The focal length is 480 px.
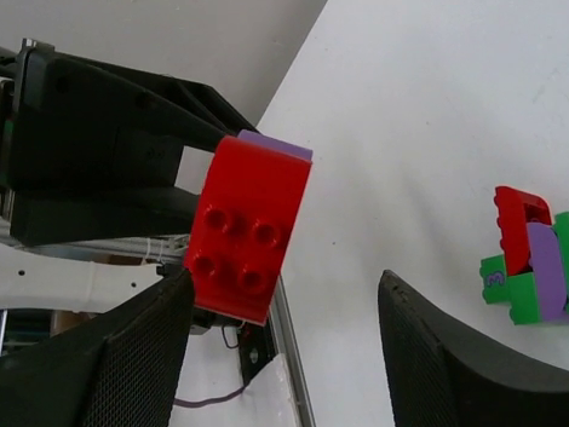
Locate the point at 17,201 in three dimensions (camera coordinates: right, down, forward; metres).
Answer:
(-0.112, -0.005, 0.203)

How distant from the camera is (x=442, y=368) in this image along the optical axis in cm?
7.7

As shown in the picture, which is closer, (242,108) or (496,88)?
(496,88)

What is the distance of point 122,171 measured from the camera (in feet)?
0.818

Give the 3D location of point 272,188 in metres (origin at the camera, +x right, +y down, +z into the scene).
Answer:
(-0.004, -0.009, 0.166)

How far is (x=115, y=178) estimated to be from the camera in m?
0.247

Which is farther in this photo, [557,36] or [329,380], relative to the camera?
[329,380]

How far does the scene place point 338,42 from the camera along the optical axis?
0.611m

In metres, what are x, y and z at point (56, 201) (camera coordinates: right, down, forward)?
(-0.098, -0.005, 0.208)

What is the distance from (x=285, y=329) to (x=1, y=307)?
32.2 cm

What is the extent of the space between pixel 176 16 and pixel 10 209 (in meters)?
0.552

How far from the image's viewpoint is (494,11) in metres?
0.389

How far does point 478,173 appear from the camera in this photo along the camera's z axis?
0.376 m

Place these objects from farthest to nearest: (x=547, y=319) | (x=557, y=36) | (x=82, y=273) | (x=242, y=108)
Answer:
(x=242, y=108) > (x=82, y=273) > (x=557, y=36) > (x=547, y=319)

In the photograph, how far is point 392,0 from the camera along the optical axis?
1.709 feet

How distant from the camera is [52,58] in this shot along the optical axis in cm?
18.7

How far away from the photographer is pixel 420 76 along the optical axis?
459 millimetres

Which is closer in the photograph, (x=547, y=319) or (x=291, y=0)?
(x=547, y=319)

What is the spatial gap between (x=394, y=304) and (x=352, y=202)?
412mm

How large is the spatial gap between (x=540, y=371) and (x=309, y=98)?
61.4 centimetres

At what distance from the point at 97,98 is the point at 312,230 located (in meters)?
0.409

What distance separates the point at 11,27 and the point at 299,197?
66.2cm

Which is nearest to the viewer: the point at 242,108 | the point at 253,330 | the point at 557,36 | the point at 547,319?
the point at 547,319
